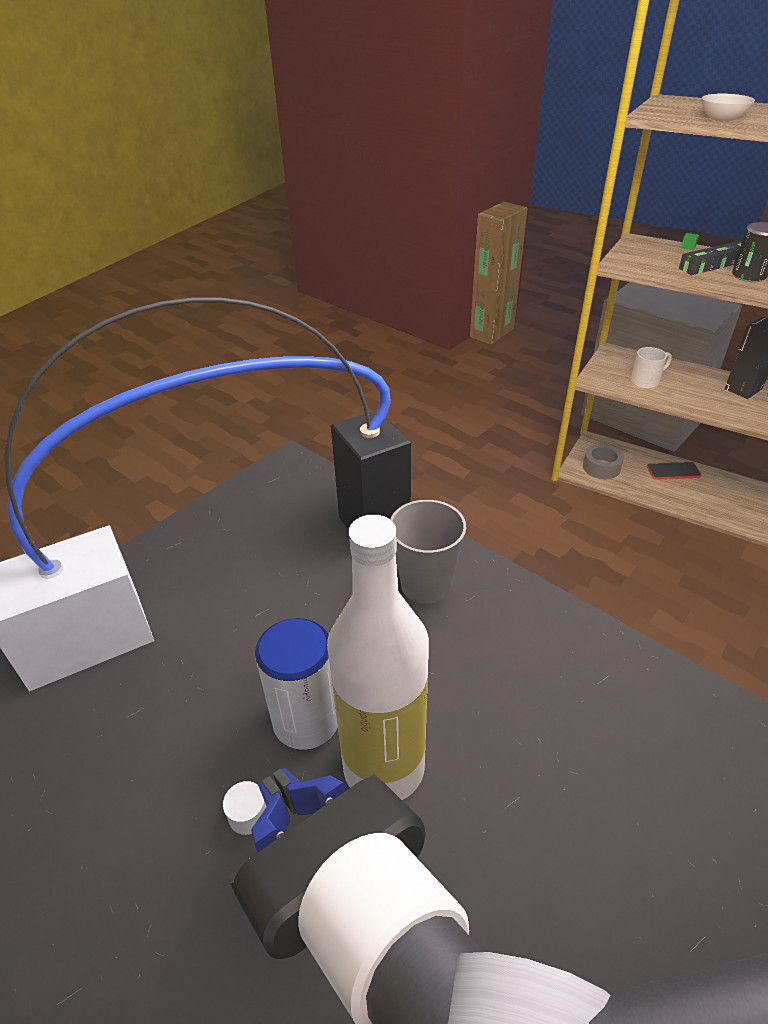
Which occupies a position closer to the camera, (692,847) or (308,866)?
(308,866)

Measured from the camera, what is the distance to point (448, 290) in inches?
97.96

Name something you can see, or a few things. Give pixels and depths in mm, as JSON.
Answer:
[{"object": "can", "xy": [297, 682], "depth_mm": 569}, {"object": "bottle", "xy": [379, 667], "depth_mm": 476}]

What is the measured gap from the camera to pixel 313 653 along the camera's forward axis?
58.1 centimetres

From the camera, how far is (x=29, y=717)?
2.230 ft

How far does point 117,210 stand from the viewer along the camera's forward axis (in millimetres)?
3286

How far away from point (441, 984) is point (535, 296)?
298.7cm

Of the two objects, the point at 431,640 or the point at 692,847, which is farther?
the point at 431,640

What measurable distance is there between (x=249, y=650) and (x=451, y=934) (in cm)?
45.9

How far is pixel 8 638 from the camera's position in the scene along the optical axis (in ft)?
2.127

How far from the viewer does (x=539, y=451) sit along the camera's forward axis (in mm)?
2151

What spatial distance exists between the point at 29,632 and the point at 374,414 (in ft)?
1.402

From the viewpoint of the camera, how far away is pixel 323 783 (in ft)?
1.399

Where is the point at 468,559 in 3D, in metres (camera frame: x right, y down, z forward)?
(0.103, 0.058, 0.826)

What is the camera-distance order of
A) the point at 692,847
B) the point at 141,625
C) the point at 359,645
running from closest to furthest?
the point at 359,645, the point at 692,847, the point at 141,625

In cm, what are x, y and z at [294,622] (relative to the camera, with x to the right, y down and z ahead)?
(-8.0, 9.8, 60.6)

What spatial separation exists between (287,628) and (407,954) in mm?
326

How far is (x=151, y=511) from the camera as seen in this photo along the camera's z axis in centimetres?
198.4
